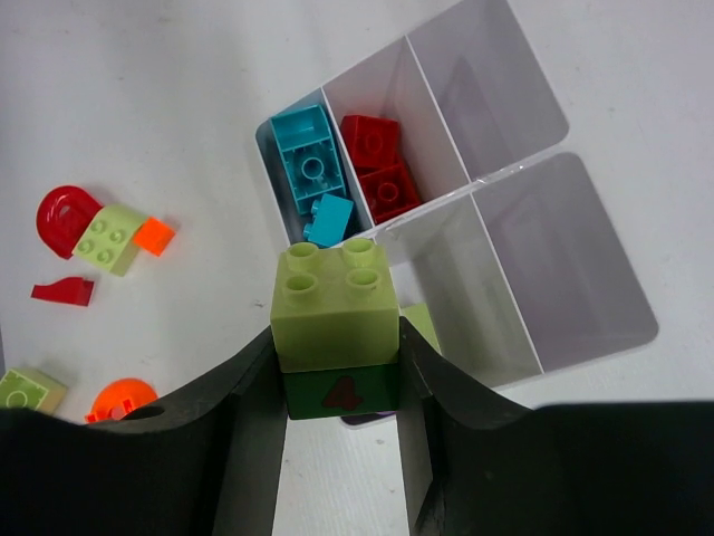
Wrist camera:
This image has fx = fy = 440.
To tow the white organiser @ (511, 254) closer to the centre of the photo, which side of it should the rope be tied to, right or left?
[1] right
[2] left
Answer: 2
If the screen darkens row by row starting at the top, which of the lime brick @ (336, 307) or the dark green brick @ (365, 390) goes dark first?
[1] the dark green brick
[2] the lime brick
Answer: 2
